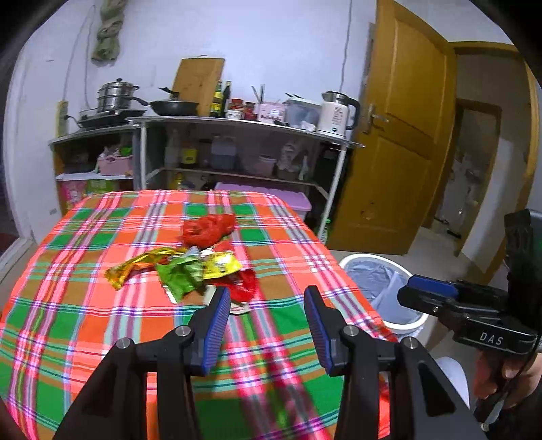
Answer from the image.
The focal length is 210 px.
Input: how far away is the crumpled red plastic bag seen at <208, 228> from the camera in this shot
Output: 32.0 cm.
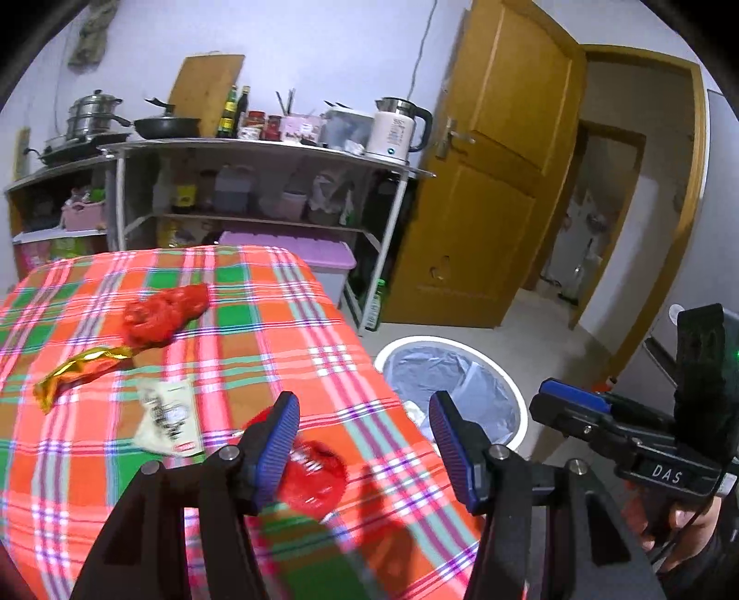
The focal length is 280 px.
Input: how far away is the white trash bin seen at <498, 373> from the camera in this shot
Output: 43.5 cm.
